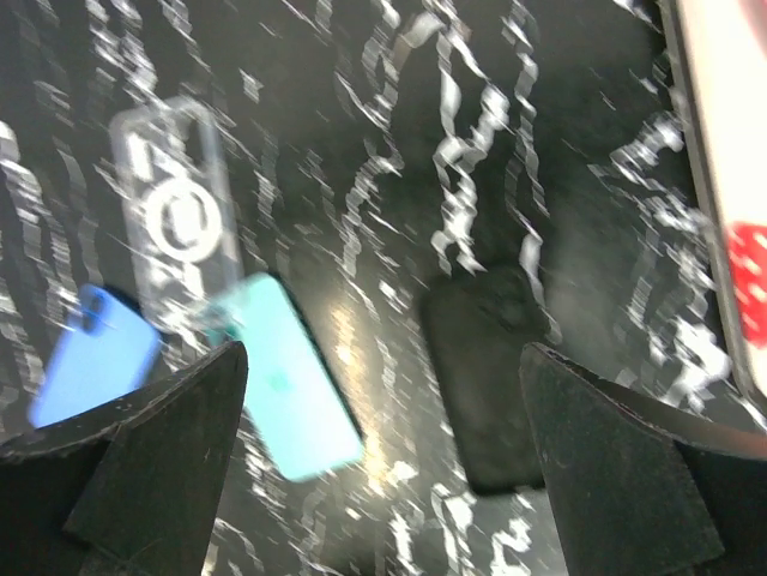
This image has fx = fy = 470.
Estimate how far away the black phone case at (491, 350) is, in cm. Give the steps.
Physical size ≈ 14.7 cm
Endpoints: (471, 276), (529, 485)
Size in the image = √((529 − 471)² + (485 − 276)²) = 217 px
Distance from the camera = focal length × physical size / size in the image = 470 × 14.7 / 217 = 31.8 cm
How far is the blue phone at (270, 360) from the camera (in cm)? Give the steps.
Physical size ≈ 14.7 cm
Endpoints: (234, 288), (327, 470)
Size in the image = √((327 − 234)² + (470 − 288)²) = 204 px
Distance from the camera = focal length × physical size / size in the image = 470 × 14.7 / 204 = 33.9 cm
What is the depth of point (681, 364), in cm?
28.5
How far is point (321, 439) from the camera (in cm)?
33.9
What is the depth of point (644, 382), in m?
0.291
